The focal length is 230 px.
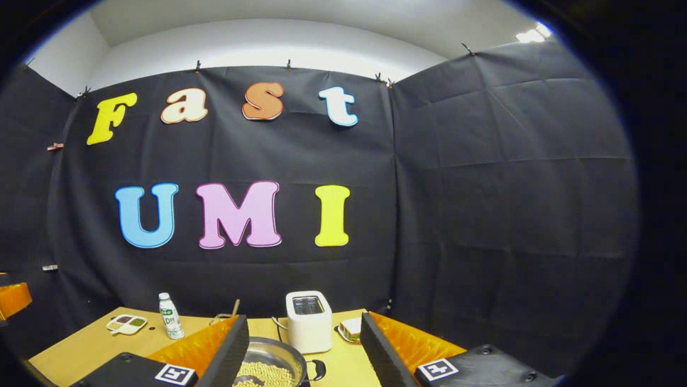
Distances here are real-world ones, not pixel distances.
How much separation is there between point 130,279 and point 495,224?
63.74 inches

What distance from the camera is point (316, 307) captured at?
59.6 cm

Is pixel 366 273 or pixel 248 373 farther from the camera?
pixel 366 273

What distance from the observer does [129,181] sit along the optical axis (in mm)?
709

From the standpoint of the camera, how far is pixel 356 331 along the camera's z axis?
1.939ft

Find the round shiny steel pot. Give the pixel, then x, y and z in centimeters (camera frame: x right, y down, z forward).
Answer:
(265, 374), at (-15.7, 47.2, 34.5)

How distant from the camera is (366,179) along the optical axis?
122.5cm

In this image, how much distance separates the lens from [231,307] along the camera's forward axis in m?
0.832

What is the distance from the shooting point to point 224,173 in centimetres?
93.4

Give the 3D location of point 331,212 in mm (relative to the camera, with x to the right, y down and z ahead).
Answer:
(-59, 105, 1107)

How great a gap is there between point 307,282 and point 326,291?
0.376ft

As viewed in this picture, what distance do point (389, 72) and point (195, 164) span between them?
1457 mm

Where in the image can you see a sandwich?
(350, 329)

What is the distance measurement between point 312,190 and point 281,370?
0.871 metres

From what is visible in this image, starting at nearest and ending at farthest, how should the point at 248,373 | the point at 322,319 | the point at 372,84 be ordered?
1. the point at 248,373
2. the point at 322,319
3. the point at 372,84

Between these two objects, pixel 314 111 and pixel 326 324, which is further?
pixel 314 111

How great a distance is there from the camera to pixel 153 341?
1.321ft

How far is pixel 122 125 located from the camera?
2.296 feet

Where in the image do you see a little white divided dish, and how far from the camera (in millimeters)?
(126, 323), 423 millimeters

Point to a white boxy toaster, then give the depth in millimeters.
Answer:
(308, 321), 520 millimeters

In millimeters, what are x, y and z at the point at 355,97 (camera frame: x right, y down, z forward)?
(96, -666, 1295)
